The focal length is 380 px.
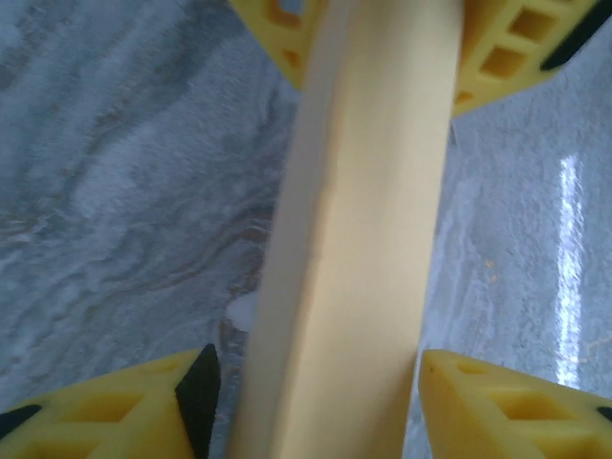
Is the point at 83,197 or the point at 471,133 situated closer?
the point at 471,133

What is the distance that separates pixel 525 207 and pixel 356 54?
0.456 feet

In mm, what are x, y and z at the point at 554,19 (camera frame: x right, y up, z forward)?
(62, 53, 94)

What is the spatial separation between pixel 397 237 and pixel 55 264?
8.57 inches

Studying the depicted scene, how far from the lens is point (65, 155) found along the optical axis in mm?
238

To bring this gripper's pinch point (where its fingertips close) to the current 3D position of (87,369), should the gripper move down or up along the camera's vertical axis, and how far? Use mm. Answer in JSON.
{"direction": "down", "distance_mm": 42}

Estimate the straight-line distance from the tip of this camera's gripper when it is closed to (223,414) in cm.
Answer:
12.2

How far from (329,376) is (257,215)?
0.448 feet

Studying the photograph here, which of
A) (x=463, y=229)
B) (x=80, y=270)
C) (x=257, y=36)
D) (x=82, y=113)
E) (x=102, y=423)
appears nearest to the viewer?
(x=102, y=423)

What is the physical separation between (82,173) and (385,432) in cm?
23.3

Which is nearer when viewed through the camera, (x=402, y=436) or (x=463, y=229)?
(x=402, y=436)

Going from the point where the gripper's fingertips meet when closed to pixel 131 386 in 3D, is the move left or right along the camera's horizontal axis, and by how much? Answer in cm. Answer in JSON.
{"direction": "left", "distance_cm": 3.6}

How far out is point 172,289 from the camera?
208mm

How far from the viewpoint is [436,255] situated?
0.624ft

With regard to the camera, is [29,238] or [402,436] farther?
[29,238]

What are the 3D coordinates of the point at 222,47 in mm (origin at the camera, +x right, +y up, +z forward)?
(-56, 116, 237)

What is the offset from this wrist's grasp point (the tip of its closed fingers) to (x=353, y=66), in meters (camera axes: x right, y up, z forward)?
(0.009, 0.076, 0.001)

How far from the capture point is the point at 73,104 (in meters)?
0.246

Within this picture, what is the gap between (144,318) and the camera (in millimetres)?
207

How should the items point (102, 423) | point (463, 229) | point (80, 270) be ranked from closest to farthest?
point (102, 423) < point (463, 229) < point (80, 270)

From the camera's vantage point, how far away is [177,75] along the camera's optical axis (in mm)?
238

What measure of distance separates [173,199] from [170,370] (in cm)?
15.7

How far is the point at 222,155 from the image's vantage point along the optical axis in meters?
0.221

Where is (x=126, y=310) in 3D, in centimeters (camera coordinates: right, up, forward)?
(-10.3, -4.5, 20.9)

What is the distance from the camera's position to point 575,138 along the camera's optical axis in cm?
19.2

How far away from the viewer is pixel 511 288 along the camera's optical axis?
7.14 inches

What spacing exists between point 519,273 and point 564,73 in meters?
0.112
